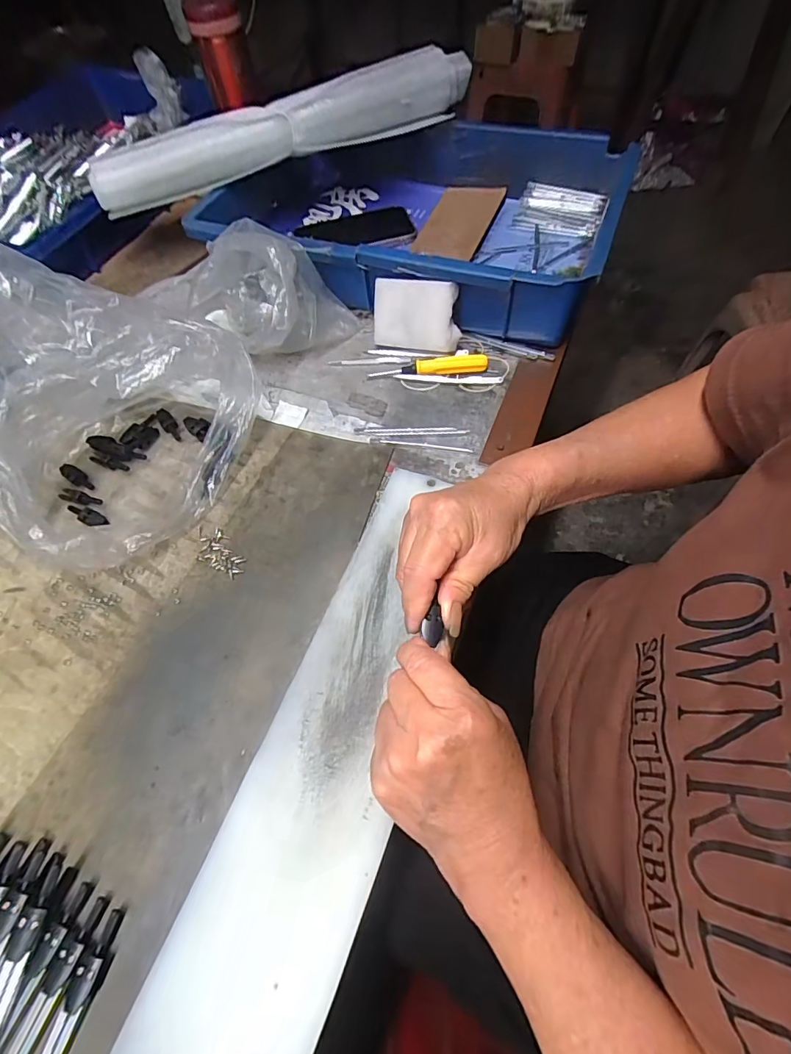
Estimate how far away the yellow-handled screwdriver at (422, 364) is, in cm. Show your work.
Opposite edges: (369, 376), (489, 364)
True size parallel to the image plane ≈ 11.8 cm
Size in the image = √((489 − 369)² + (376 − 364)²) = 121 px
Focal length ≈ 460 px
Distance from the camera = focal length × true size / size in the image = 460 × 11.8 / 121 = 44.9 cm
